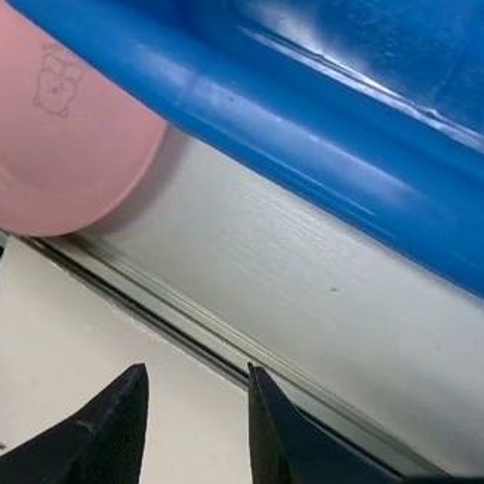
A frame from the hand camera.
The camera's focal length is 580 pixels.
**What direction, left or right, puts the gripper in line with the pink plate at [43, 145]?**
Left.

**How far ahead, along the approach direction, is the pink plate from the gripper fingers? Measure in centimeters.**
25.3 centimeters.

